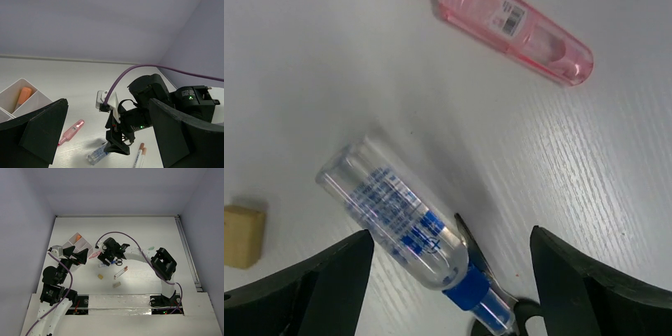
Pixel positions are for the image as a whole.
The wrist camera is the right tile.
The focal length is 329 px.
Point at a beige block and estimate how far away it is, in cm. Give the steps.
Position in the image: (236, 233)
Opposite edges: (232, 267), (241, 207)
Span in pixels = sqrt((241 - 232)^2 + (267 - 207)^2) = 61 px
Actual span: about 3.4 cm
Distance = focal length * actual span / span in pixels = 329 * 3.4 / 61 = 18.3 cm
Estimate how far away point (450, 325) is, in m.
0.204
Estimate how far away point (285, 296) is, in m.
0.078
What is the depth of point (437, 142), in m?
0.182
